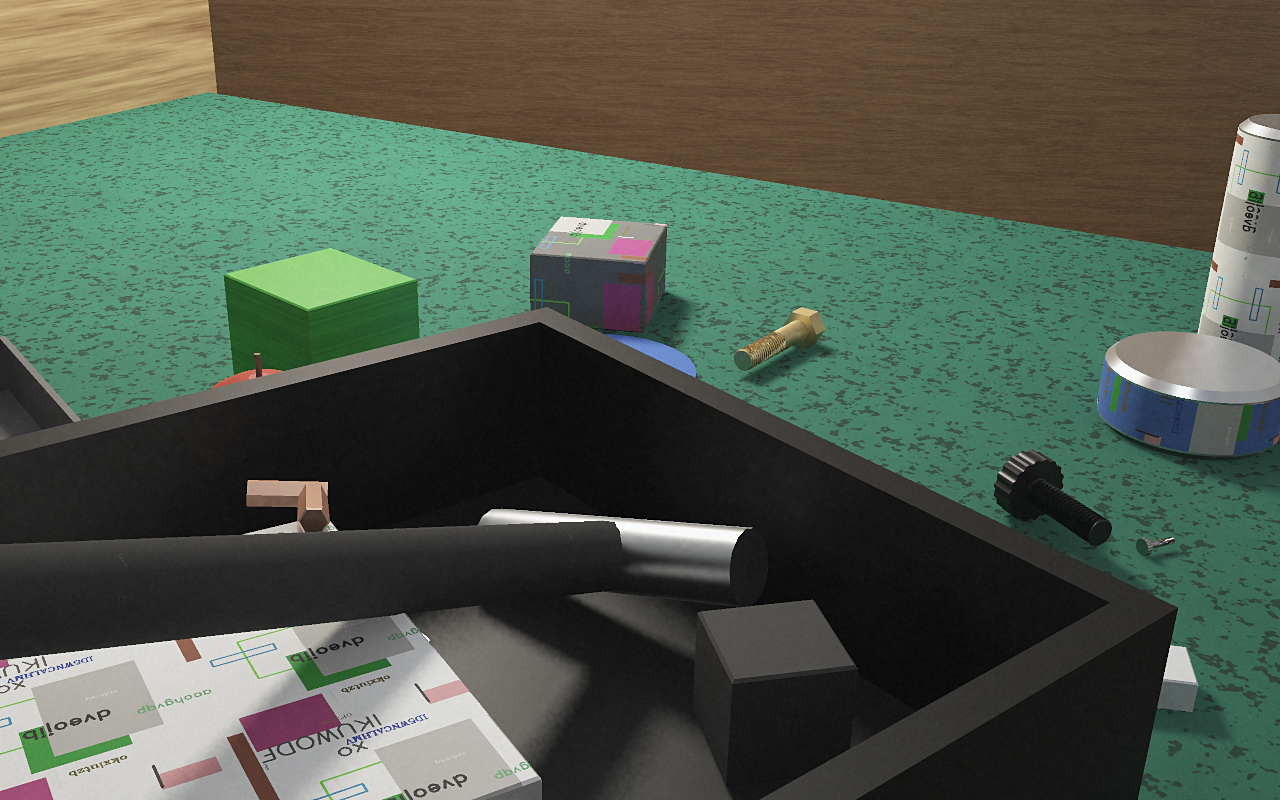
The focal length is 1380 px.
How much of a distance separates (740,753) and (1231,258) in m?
0.443

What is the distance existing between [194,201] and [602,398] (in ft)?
1.833

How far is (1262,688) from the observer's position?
0.479 meters

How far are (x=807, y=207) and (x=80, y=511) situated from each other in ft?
2.161

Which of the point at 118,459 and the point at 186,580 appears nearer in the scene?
the point at 186,580

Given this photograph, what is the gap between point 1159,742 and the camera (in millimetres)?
450

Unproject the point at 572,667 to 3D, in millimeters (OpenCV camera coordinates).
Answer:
(-23, 92, 476)

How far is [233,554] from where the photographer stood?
342 mm

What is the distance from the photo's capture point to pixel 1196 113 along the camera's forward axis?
114.99 inches

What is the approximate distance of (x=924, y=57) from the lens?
2.888 meters

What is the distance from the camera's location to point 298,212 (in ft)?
3.220

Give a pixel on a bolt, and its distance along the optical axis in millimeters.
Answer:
(1042, 495), 571 millimeters

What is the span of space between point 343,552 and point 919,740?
0.157 meters

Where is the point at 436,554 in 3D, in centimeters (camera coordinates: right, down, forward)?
(-5.9, 4.5, 40.0)

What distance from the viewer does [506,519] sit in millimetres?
513

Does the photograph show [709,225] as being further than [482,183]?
No

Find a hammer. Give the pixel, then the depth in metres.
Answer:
[354,576], 0.372 metres

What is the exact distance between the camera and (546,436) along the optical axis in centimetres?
59.6

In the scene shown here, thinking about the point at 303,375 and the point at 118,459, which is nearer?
the point at 118,459
